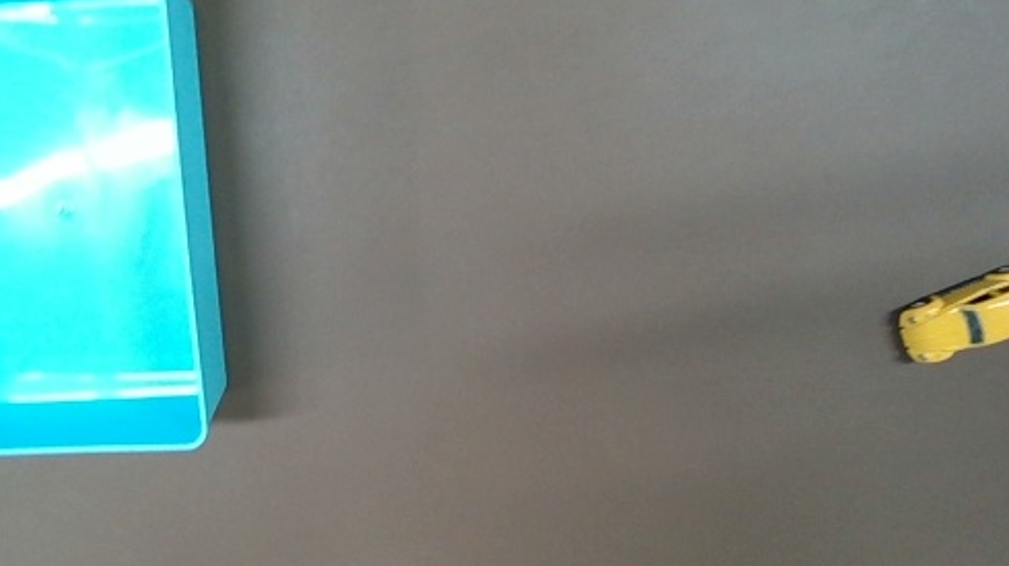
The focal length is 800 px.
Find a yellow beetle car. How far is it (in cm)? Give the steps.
Pixel: (987, 309)
Endpoints: (961, 282), (987, 345)
Span in the image = √((987 − 961)² + (345 − 282)²) = 68 px
Real span ≈ 5.2 cm
Depth = focal length × real span ÷ span in the image = 800 × 5.2 ÷ 68 = 61.2 cm
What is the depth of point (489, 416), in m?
0.637
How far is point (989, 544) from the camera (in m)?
0.657
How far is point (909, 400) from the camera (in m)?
0.632
